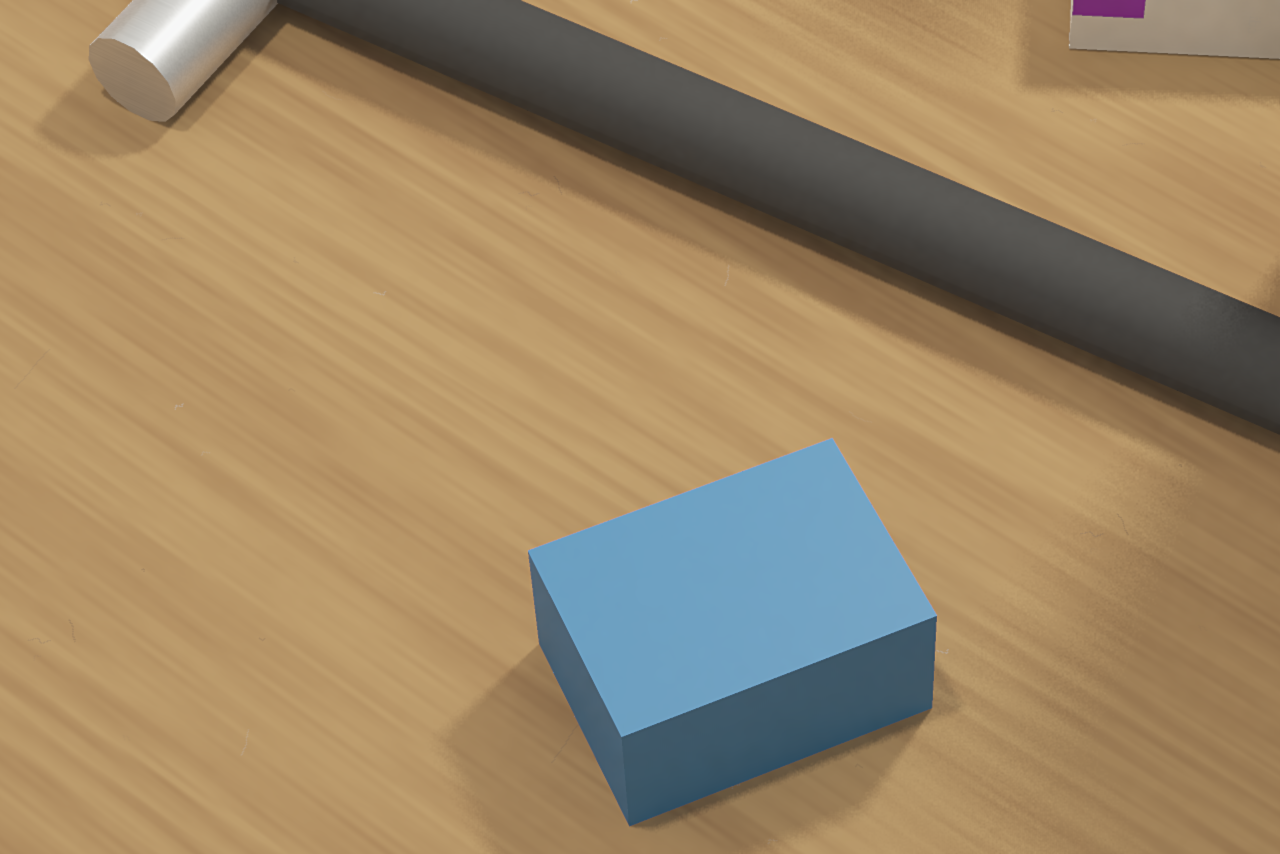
Prompt: Estimate the distance from the camera to the spot at (129, 44). (in centimetres) Answer in JSON.
Response: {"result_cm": 81.0}

Prompt: Depth estimate for the block near (733, 630), please. (in centimetres) Answer in JSON.
Response: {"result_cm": 68.7}

Prompt: distance camera the spot at (653, 341)
(in centimetres) Answer in JSON.
Response: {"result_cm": 78.0}

Prompt: I'd like to know the distance between the spot at (653, 341) and the block near (733, 630). (in centimetres) Answer in JSON.
Response: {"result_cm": 11.4}

Prompt: In this picture, how far from the camera is the spot at (1041, 583)? (in centimetres) Answer in JSON.
Response: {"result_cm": 73.4}

